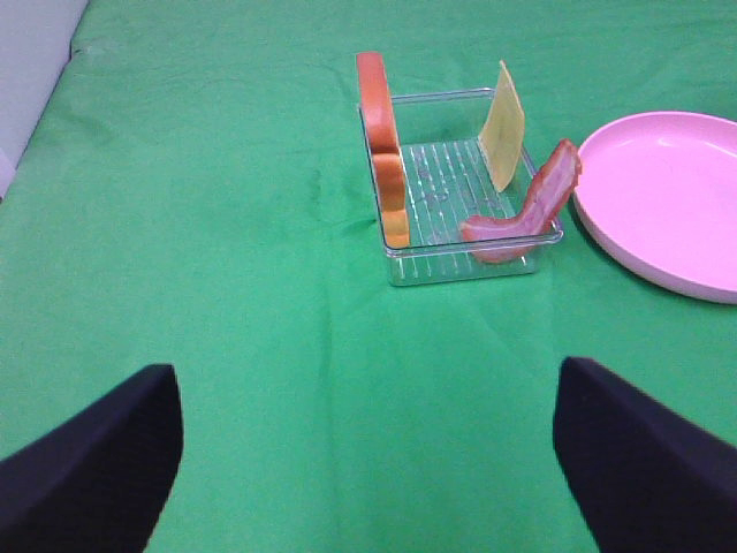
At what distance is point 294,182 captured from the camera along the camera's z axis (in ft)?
1.719

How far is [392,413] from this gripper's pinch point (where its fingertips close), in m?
0.268

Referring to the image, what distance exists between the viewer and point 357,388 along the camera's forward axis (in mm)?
388

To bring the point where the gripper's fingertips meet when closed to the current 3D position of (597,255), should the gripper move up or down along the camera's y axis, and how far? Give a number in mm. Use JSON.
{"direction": "up", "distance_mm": 28}

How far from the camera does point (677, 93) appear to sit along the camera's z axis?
1.987 feet

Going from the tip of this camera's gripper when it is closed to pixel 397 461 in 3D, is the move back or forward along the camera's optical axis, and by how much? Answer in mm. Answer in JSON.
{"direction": "forward", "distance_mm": 236}

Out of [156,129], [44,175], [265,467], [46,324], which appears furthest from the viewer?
[156,129]

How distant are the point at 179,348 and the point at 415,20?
0.509 meters

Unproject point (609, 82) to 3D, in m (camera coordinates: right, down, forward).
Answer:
(0.263, -0.182, 0.620)

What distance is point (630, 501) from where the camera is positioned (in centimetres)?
9.3

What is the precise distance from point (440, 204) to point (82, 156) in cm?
34.6

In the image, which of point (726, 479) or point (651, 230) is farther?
point (651, 230)

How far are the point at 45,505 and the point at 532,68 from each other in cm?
65.6

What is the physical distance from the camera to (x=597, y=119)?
57.9 centimetres

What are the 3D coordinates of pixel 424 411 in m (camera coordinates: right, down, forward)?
(0.038, 0.106, 0.377)

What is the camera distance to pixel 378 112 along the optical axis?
398 millimetres

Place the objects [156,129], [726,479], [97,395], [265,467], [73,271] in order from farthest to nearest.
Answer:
[156,129] > [73,271] > [97,395] > [265,467] > [726,479]

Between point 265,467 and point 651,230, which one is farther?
point 651,230

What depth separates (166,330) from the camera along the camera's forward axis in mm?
421

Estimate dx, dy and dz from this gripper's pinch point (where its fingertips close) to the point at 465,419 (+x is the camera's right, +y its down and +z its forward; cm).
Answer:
(6.5, 7.9, 25.3)

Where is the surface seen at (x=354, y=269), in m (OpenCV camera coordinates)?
(-0.010, 0.014, 0.457)

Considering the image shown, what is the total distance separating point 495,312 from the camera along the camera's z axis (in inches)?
16.82

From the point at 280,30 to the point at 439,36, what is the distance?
194mm

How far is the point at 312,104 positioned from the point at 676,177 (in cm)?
35.7

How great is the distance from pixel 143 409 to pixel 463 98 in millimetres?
490

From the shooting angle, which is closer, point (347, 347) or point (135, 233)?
point (347, 347)

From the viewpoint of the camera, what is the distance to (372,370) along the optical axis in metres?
0.397
